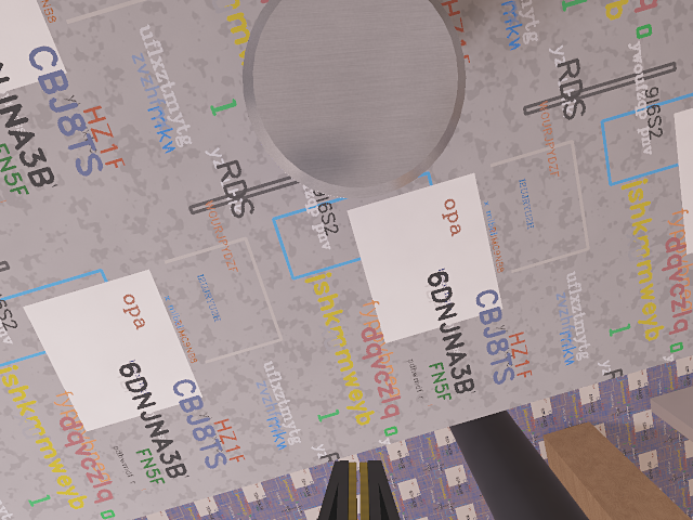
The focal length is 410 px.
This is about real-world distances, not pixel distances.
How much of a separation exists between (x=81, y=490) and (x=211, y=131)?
0.259 meters

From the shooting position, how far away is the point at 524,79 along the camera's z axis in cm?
24.0

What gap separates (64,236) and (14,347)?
0.264ft

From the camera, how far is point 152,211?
244 mm

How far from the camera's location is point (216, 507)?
126.3 centimetres

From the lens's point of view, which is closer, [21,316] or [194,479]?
[21,316]

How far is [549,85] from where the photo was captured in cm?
24.1

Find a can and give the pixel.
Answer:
[354,90]

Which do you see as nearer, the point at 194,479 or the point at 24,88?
the point at 24,88

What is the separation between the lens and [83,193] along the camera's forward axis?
0.239 meters

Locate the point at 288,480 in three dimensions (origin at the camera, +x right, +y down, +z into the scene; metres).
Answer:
(-0.177, 0.675, 1.257)

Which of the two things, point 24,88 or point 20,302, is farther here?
point 20,302

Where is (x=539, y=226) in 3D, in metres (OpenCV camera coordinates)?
(0.123, -0.021, 0.261)

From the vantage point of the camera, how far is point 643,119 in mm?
249

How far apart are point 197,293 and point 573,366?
0.257 m

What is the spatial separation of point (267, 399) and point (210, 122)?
17.8 cm

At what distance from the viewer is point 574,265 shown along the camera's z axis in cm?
26.8

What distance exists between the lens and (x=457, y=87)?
0.439ft
